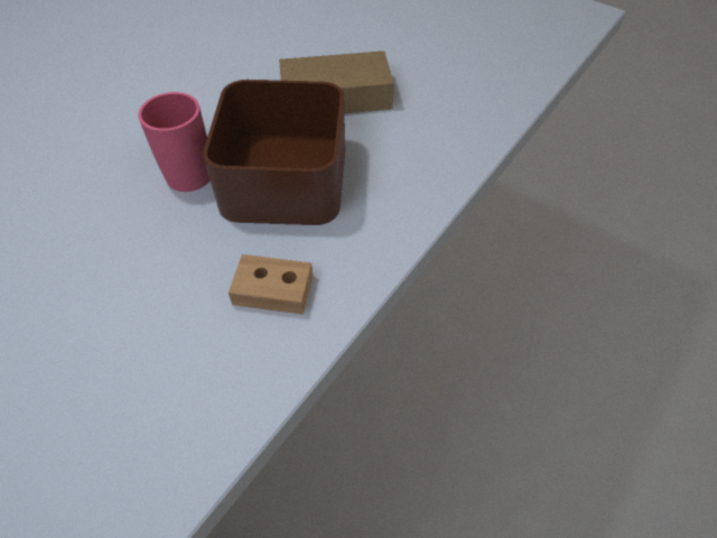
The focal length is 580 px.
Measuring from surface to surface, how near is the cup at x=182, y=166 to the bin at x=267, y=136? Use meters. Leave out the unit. 0.01
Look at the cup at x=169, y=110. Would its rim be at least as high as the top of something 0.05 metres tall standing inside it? Yes.
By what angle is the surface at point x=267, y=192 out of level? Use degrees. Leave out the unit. 90
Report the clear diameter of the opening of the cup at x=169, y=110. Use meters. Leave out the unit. 0.05
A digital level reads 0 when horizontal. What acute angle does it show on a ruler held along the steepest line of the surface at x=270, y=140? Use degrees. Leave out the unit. 2
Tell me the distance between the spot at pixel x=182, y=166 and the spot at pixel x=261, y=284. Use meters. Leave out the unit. 0.16
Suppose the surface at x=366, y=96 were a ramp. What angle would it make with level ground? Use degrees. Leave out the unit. 90
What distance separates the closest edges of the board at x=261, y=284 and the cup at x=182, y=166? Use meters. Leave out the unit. 0.12
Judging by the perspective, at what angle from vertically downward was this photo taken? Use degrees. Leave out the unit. 37
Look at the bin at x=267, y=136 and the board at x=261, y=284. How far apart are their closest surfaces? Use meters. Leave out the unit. 0.05
